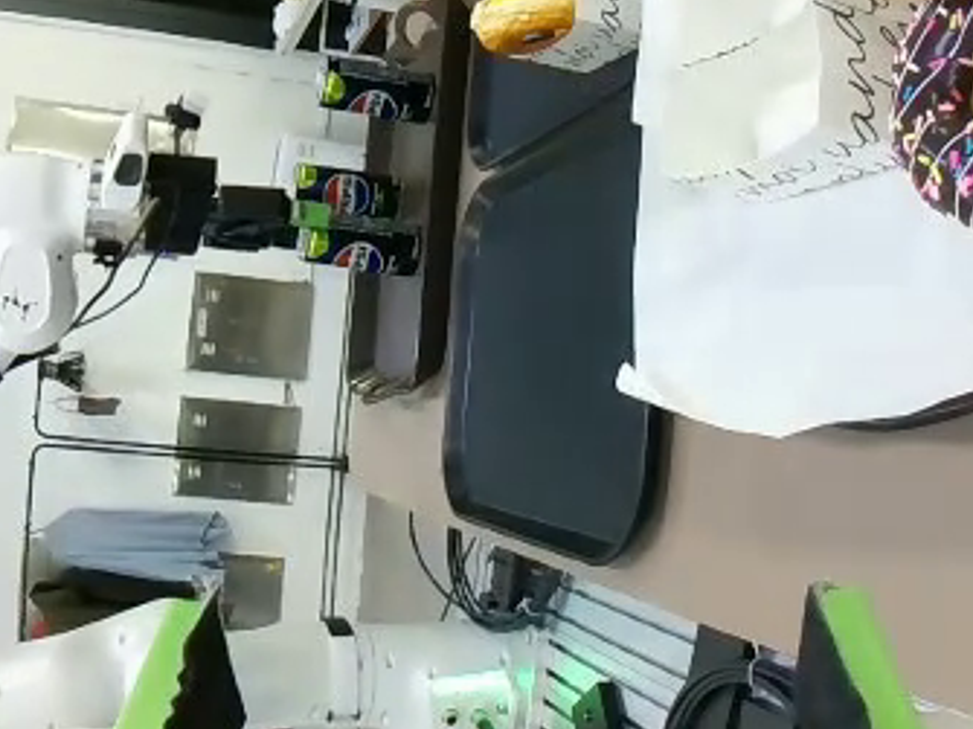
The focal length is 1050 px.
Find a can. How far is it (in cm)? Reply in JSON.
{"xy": [347, 193], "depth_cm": 105.6}
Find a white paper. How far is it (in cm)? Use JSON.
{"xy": [843, 303], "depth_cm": 39.2}
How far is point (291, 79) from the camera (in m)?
4.243
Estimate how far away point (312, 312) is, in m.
4.219
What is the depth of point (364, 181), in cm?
107.3
